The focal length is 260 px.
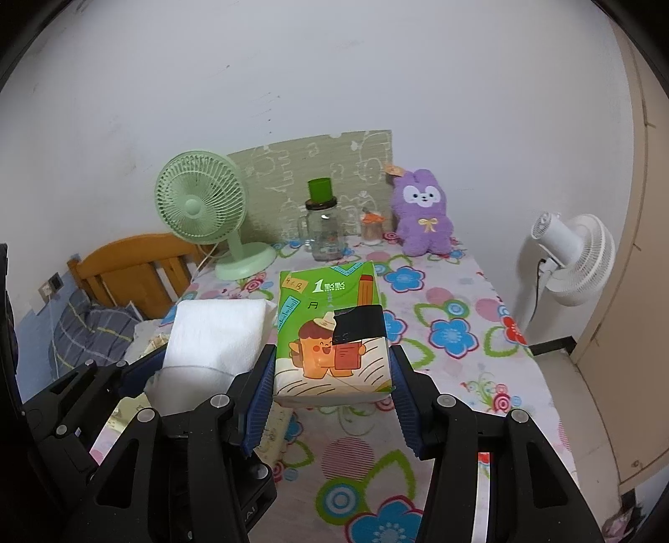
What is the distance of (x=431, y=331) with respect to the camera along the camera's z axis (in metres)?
0.374

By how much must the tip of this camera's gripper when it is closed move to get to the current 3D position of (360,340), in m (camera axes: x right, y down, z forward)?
(0.011, -0.013, -0.020)

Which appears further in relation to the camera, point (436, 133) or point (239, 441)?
point (436, 133)

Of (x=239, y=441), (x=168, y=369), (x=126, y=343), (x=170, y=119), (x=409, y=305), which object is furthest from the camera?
(x=126, y=343)

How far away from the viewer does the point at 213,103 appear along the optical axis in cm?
50.2

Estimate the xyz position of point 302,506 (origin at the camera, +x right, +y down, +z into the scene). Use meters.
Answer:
(-0.031, 0.229, 0.193)

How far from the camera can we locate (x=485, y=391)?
27.1 cm

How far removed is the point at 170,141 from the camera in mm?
556

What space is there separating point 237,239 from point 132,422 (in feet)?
1.982

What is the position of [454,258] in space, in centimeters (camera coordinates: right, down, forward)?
(27.7, -6.3, 53.7)

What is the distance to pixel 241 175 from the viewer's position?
0.448 metres

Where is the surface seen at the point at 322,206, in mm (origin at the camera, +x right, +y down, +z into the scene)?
(-21, -170, 527)

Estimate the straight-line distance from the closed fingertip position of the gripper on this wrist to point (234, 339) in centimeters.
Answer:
5.4

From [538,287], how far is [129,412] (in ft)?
3.115

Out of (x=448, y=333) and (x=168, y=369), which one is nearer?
(x=168, y=369)

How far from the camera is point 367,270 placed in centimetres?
13.4

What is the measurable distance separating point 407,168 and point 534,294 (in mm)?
542

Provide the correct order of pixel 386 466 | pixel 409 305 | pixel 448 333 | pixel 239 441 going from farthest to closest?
pixel 409 305, pixel 448 333, pixel 386 466, pixel 239 441

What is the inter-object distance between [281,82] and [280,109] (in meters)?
0.074

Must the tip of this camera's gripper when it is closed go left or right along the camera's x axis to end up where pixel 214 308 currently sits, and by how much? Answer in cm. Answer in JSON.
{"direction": "left", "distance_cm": 7.1}

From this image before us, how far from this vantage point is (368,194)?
2.117 ft

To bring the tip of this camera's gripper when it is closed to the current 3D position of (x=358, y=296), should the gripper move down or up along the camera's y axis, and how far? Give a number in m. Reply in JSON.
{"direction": "up", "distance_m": 0.032}

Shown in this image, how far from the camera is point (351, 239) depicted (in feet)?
2.237

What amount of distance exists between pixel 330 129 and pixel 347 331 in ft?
1.963

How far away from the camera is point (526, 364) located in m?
0.282

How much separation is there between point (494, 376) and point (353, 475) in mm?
222

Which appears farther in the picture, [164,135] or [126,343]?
[126,343]
